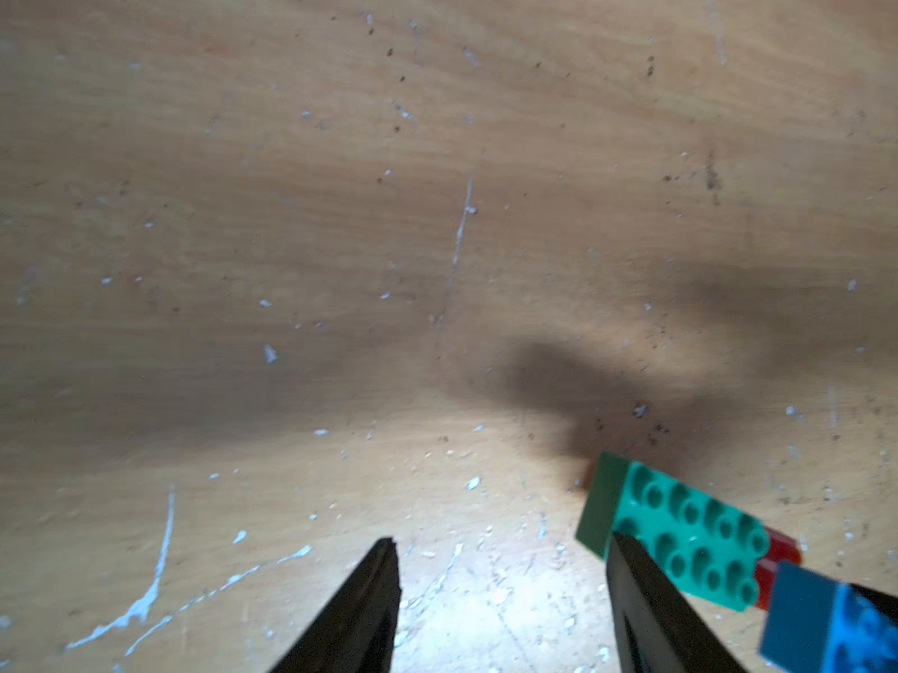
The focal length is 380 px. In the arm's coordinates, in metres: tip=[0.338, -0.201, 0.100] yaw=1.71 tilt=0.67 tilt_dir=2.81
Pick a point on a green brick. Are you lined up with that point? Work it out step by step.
Green brick: pixel (707, 543)
Spot straight below the gripper: (431, 476)
Error right in the picture ≈ 0.084 m
Error up in the picture ≈ -0.013 m
Picture right, in the arm's axes = (cos(yaw), sin(yaw)) = (cos(1.71), sin(1.71)) = (-0.139, 0.990)
Picture up, in the arm's axes = (-sin(yaw), cos(yaw)) = (-0.990, -0.139)
Move = error right · picture right + error up · picture up = 0.084 · (-0.139, 0.990) + (-0.013) · (-0.990, -0.139) = (0.001, 0.085) m
Goal = tip + move = (0.338, -0.201) + (0.001, 0.085) = (0.339, -0.116) m
Length of the move = √(0.001² + 0.085²) = 0.085 m
Lined up (within 0.02 m)? 0.085 ≥ 0.02, so no
